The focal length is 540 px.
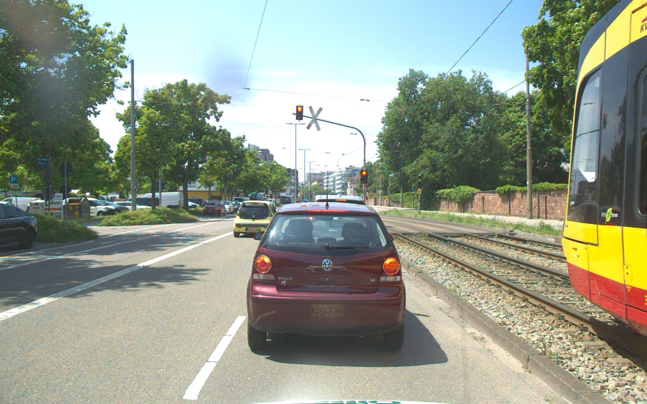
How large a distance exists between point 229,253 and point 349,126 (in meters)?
16.2

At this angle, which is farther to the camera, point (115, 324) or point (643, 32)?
point (115, 324)

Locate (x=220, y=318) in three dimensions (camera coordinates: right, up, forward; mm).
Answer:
(-1404, -1477, 7029)

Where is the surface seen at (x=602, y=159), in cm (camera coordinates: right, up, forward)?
(279, 38, 554)

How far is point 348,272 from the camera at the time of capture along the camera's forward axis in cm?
514

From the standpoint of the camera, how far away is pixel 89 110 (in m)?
23.8

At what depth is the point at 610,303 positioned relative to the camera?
5343 millimetres

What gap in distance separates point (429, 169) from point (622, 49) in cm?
6374

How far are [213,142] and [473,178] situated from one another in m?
36.5

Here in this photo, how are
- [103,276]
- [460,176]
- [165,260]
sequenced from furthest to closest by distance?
1. [460,176]
2. [165,260]
3. [103,276]

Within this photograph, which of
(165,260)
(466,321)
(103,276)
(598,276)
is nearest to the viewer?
(598,276)

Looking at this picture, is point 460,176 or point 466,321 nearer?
point 466,321

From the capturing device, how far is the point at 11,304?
774cm

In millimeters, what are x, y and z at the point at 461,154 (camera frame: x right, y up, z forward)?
(16446, 5206, 67592)

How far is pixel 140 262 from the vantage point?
1288cm

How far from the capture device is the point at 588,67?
19.4 ft

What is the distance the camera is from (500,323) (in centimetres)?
639

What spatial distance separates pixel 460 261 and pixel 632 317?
325 inches

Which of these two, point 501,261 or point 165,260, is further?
point 501,261

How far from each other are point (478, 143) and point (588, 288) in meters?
64.3

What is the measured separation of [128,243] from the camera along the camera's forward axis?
19693 millimetres

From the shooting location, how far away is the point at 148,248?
17.0 m

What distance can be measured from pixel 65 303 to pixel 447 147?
2524 inches
